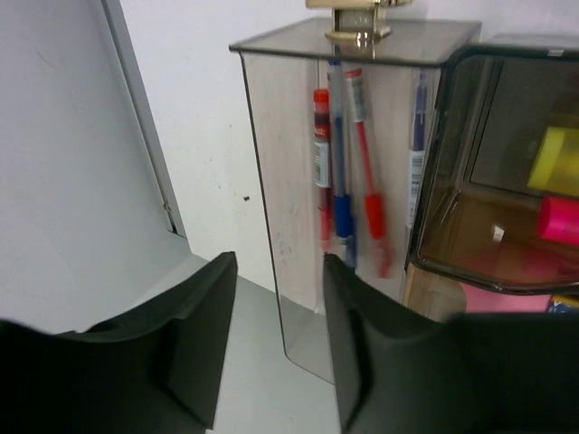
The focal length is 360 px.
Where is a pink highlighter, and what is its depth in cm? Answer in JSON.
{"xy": [561, 217], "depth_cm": 13.4}
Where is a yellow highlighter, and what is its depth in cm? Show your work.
Location: (554, 158)
Endpoints: (552, 191), (565, 127)
Size in the image = √((565 - 552)² + (191 - 127)²) = 65 px
Real size ≈ 2.5 cm
Distance = focal length × real size / size in the image = 360 × 2.5 / 65 = 13.8 cm
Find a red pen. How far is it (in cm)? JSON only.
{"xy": [366, 172], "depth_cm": 20.8}
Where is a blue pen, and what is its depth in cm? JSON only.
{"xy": [339, 181], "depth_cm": 21.5}
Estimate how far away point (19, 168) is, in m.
0.295
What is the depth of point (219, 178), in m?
0.291
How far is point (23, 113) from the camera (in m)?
0.284
